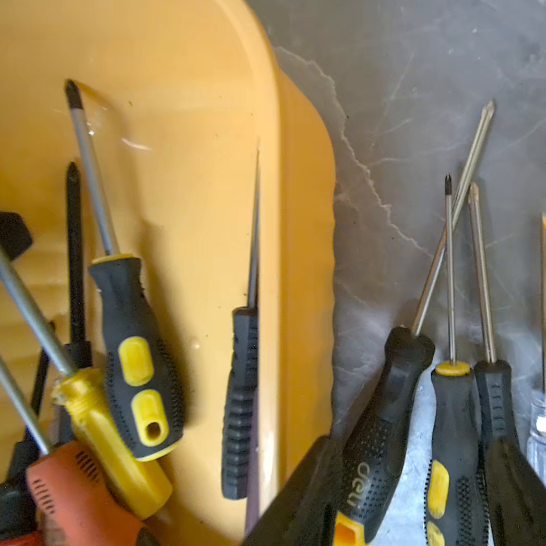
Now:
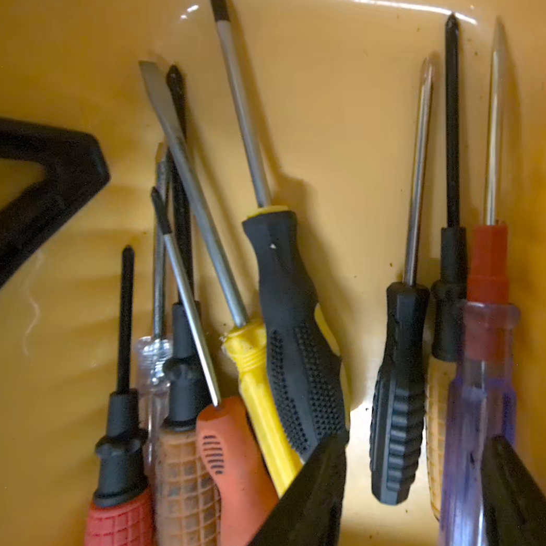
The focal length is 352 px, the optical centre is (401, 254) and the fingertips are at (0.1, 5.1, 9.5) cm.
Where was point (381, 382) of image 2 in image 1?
[228, 392]
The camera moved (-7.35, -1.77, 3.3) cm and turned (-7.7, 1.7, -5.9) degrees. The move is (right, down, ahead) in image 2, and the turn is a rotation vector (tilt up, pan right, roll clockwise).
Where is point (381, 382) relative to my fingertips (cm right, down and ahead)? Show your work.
Same point in image 1: (228, 392)
Lens distortion: small
Corrected for the turn = (228, 392) rotated by (7.7, -1.7, 5.9) degrees = (211, 323)
Disparity in x = 211 − 381 = -170 px
Pixels from centre = 211 − 401 = -190 px
Depth = (focal length × move right − pixels from centre × move ahead) ÷ disparity = (352 × (-7.35) − (-190) × 3.3) ÷ (-170) = (-2587.2 − (-627)) ÷ (-170) = -1960.2 ÷ (-170) = 11.5 cm
Right of the camera ≈ -0.6 cm
Down from the camera ≈ 3.9 cm
From the fingertips = (right, down, depth) − fingertips = (-0.6, 3.9, 11.5) − (0.1, 5.1, 9.5) = (-0.7, -1.2, 2.0) cm
Would the fingertips close on that exact spot? no
